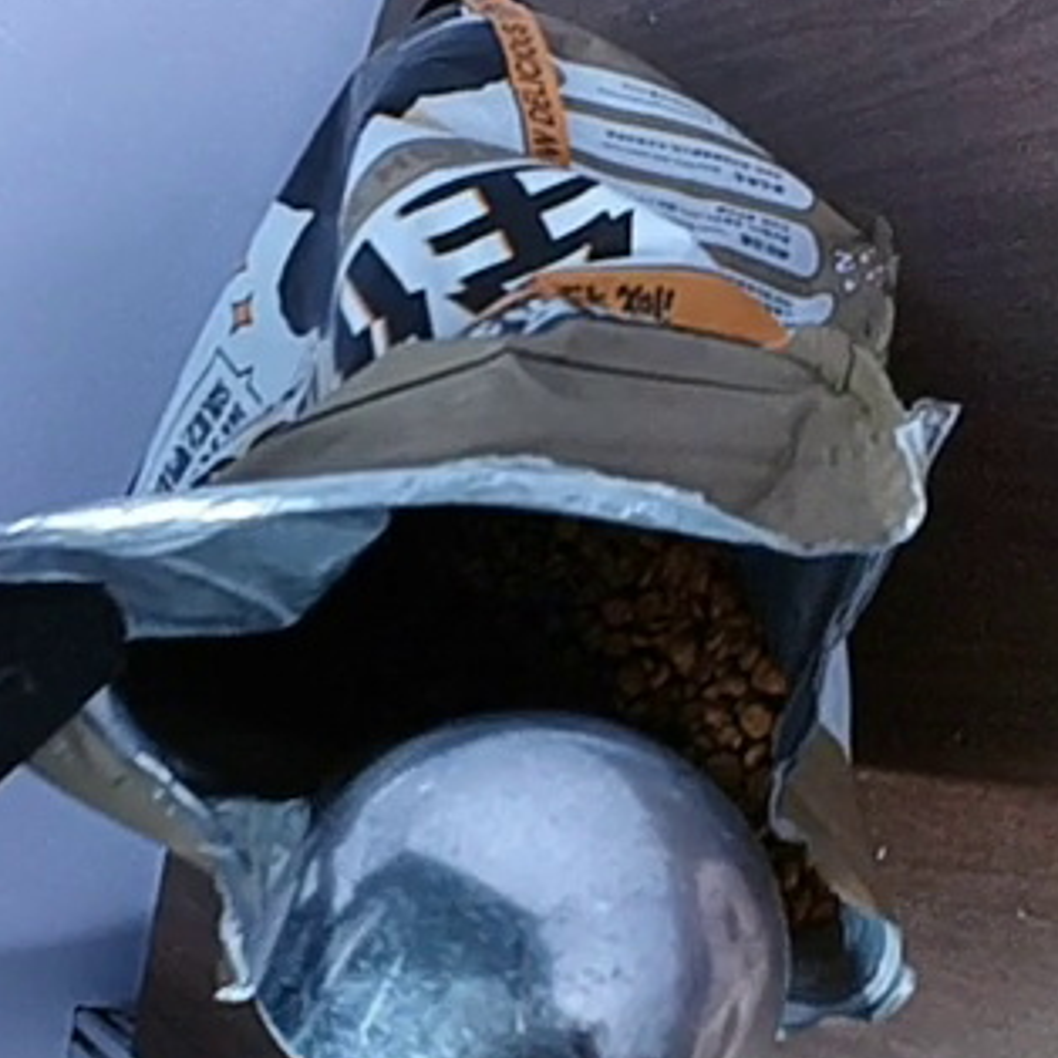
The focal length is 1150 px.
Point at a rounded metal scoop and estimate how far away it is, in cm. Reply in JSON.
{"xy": [530, 924], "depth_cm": 9.5}
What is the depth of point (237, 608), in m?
0.19
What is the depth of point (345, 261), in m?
0.22
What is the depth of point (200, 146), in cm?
62.7
